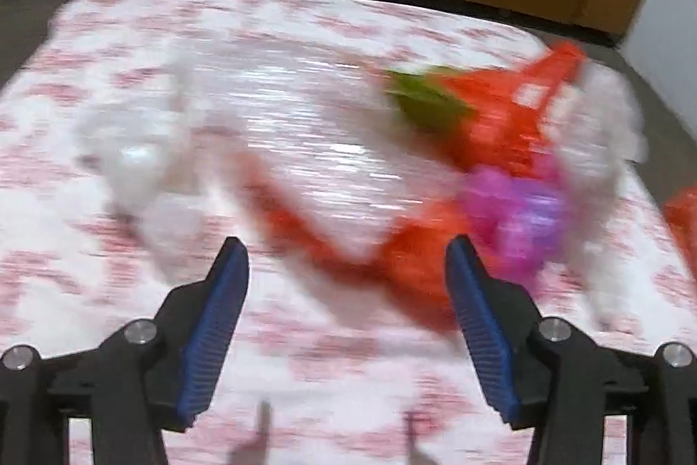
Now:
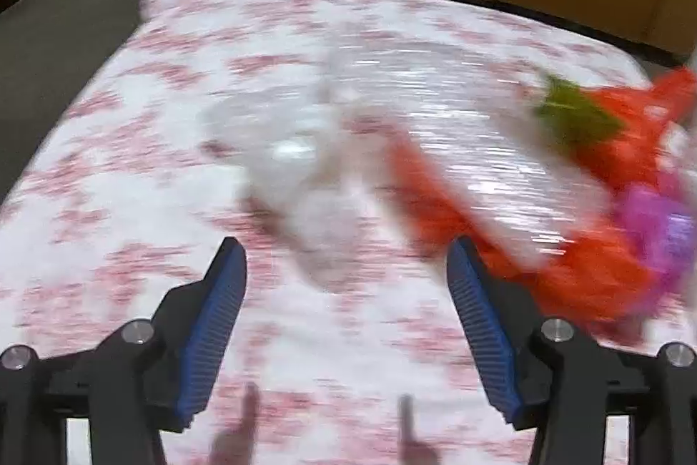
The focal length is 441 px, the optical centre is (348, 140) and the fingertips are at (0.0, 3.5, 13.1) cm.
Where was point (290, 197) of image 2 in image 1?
[140, 201]
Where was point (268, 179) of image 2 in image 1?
[121, 185]
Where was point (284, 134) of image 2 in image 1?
[135, 142]
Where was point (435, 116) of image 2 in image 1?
[275, 114]
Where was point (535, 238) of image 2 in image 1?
[360, 229]
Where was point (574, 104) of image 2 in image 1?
[414, 89]
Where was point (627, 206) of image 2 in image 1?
[473, 191]
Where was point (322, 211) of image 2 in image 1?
[166, 212]
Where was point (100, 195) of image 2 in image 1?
out of view
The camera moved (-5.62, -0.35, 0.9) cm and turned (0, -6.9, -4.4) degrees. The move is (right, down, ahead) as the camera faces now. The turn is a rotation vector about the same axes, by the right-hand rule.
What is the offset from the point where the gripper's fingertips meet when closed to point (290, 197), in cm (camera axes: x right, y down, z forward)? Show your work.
Match in image 1: (140, 201)
Lens distortion: too large to triangulate
Depth: about 20.9 cm
Right of the camera = (x - centre x) * depth / focal length = (290 - 348) * 20.9 / 441 = -2.7 cm
Down from the camera = (y - centre y) * depth / focal length = (197 - 140) * 20.9 / 441 = 2.7 cm
Offset = (right, down, depth) - fingertips = (-2.7, 2.7, 20.9) - (0.0, 3.5, 13.1) = (-2.7, -0.8, 7.8) cm
Between the fingers? no
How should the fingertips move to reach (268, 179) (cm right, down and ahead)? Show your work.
Match in image 1: (121, 185)
Lens distortion: too large to triangulate
Depth: about 21.2 cm
Right of the camera = (x - centre x) * depth / focal length = (268 - 348) * 21.2 / 441 = -3.8 cm
Down from the camera = (y - centre y) * depth / focal length = (179 - 140) * 21.2 / 441 = 1.9 cm
Offset = (right, down, depth) - fingertips = (-3.8, 1.9, 21.2) - (0.0, 3.5, 13.1) = (-3.8, -1.6, 8.1) cm
Between the fingers? no
